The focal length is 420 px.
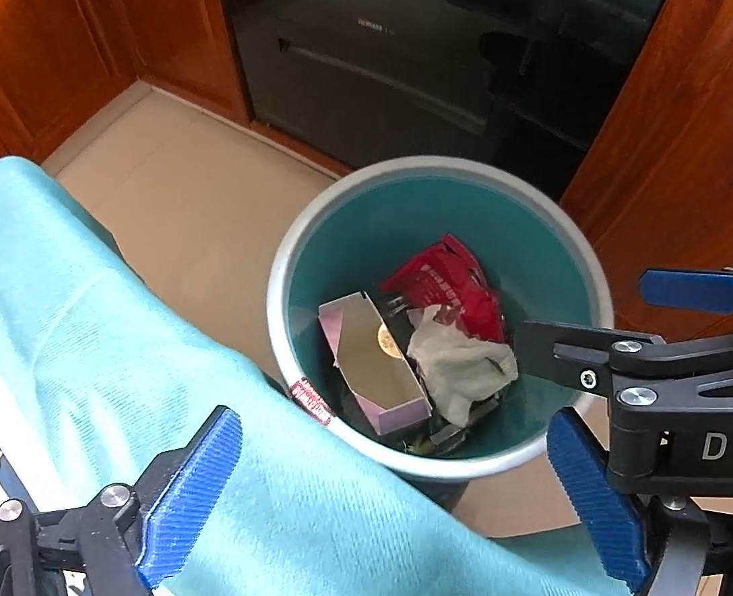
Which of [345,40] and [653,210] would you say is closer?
[653,210]

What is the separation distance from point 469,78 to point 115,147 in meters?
0.924

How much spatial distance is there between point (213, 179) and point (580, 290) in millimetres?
780

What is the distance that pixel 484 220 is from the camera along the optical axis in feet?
1.105

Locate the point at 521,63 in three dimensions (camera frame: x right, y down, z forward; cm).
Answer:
(15.6, -24.3, 35.9)

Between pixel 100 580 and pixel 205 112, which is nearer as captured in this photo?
pixel 100 580

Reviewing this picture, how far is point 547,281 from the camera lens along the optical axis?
324mm

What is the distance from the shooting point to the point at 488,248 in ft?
1.190

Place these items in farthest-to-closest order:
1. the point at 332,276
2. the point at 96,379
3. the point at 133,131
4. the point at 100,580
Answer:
1. the point at 133,131
2. the point at 332,276
3. the point at 96,379
4. the point at 100,580

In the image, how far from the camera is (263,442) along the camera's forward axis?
16.8 cm

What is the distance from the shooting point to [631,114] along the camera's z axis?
316mm

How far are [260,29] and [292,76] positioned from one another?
10.0 cm

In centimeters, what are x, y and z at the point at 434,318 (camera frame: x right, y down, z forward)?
(6.6, 2.0, 39.9)

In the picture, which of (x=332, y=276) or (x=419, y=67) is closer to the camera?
(x=332, y=276)

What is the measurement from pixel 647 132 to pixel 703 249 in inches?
6.36

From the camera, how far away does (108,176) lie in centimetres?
85.4

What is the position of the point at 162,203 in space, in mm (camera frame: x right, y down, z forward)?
(-446, -205, 814)

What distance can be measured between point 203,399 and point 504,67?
416 millimetres

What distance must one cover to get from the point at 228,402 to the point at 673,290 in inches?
8.28

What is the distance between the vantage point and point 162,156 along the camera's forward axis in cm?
87.1

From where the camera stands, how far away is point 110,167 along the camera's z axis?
2.844 ft

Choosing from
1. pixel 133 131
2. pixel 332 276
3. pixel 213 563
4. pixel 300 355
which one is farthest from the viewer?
pixel 133 131

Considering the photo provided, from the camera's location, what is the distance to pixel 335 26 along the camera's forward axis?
0.464 m
